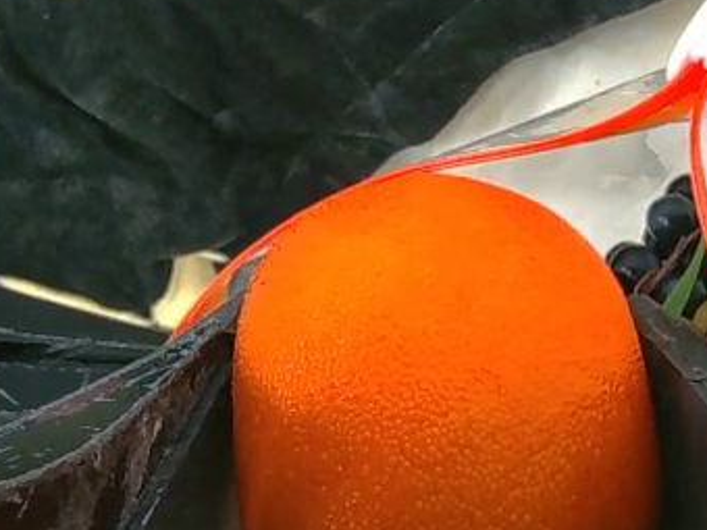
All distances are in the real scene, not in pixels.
[request] How far is pixel column 269, row 472 from pixel column 109, row 487?
[reply] around 2.5 cm
[request] What is the Euclidean distance between pixel column 512, row 215 and pixel column 65, row 204?
[reply] around 32.3 cm
[request] What's the range from the camera to pixel column 537, row 437?
[reply] around 10.2 cm
[request] How far back from the lens is pixel column 109, row 487?
[reply] around 8.8 cm
[request] From this vantage point, how far off is pixel column 269, row 472?
[reply] around 10.9 cm
[request] How far apart are pixel column 583, row 439 and pixel column 537, row 437 in real space, point to point?
[reply] around 0.7 cm
[request] Give me the range from the camera to pixel column 65, row 204.
[reply] around 40.1 cm
